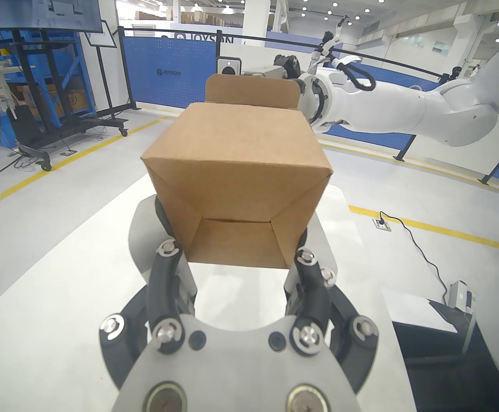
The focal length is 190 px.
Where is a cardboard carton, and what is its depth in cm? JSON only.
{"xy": [239, 171], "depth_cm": 8.0}
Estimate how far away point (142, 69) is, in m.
2.776
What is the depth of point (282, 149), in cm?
8.4
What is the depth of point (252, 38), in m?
2.251
